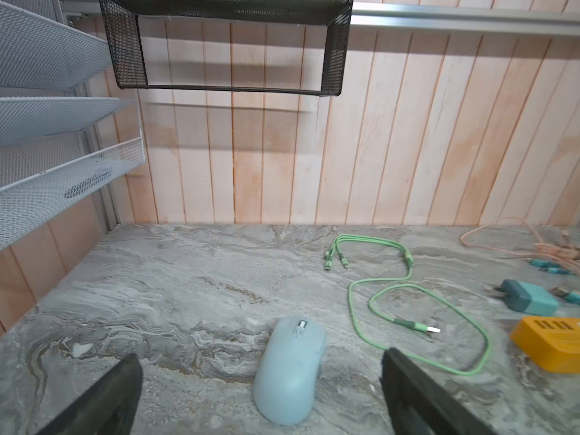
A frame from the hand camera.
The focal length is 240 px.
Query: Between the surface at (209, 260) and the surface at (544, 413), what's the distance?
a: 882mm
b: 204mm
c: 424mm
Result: c: 424mm
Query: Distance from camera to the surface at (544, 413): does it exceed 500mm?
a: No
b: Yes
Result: a: No
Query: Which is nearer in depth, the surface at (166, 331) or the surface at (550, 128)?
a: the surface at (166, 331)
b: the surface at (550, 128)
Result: a: the surface at (166, 331)
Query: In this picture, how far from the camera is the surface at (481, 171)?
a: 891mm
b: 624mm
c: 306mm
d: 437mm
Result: b: 624mm
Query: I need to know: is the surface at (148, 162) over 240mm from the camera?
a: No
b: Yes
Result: b: Yes
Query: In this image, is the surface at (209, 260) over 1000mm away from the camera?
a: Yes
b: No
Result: b: No
